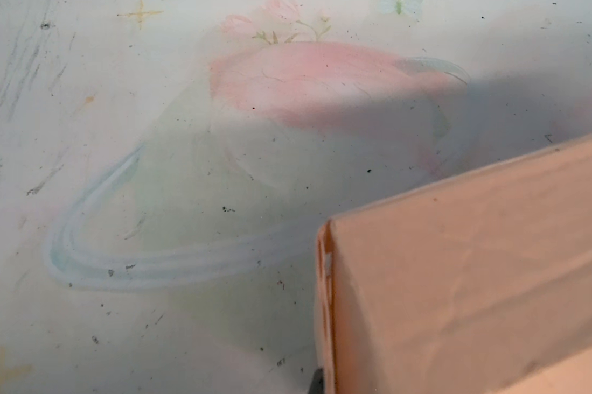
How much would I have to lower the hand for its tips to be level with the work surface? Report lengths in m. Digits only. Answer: 0.089
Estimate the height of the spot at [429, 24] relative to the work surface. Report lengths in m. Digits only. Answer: 0.000
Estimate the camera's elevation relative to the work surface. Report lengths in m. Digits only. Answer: 0.196
